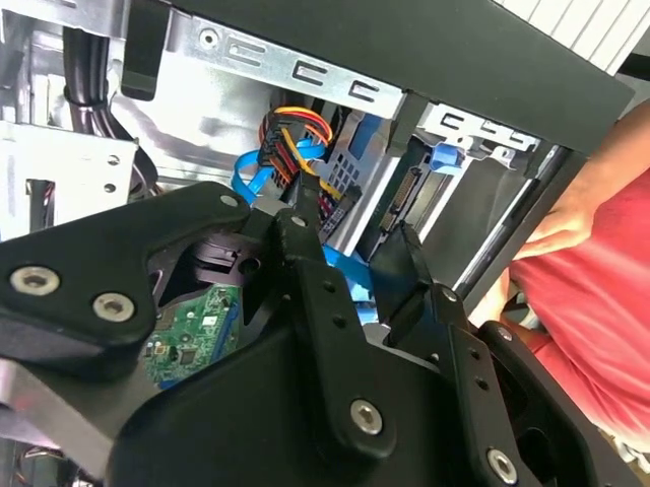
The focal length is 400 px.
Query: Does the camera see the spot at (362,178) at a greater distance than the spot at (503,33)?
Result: Yep.
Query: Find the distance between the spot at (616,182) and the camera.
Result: Approximately 517 mm.
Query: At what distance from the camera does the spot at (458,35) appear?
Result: Approximately 139 mm.
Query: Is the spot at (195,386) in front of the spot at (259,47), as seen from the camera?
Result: Yep.
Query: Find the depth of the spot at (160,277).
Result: Approximately 86 mm.
